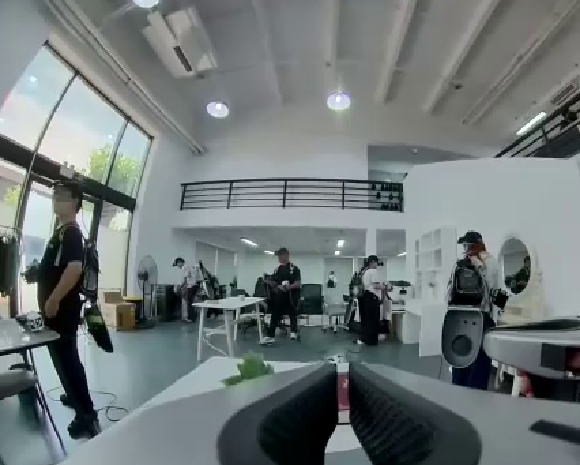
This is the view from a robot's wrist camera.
what depth is the spot at (191, 202) at
A) 11.2 feet
B) 18.5 feet
B

Measure the spot at (350, 81) to the spot at (380, 205), straight line.
A) 11.6 feet
B) 5.4 feet
A

Depth reading at the spot at (172, 105)?
A) 3.7 feet
B) 15.5 feet
C) 7.6 feet
B

In this image, which is closer: the spot at (353, 329) or the spot at (380, 205)?
A) the spot at (380, 205)
B) the spot at (353, 329)
B

the depth at the spot at (282, 135)?
A) 10.4 feet
B) 34.7 feet
C) 19.0 feet
D) 5.7 feet
C

Depth estimate for the spot at (283, 90), please.
A) 17.6 feet
B) 9.9 feet
A

